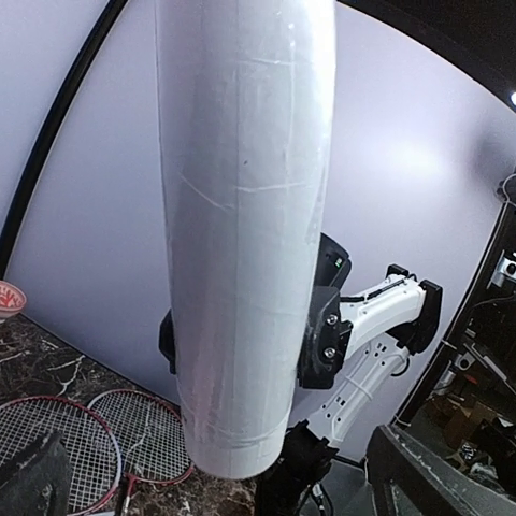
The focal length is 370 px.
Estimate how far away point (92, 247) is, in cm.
79.6
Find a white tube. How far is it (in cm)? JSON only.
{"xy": [246, 72], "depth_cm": 9.6}
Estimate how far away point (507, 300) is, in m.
0.59
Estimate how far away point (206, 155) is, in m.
0.11
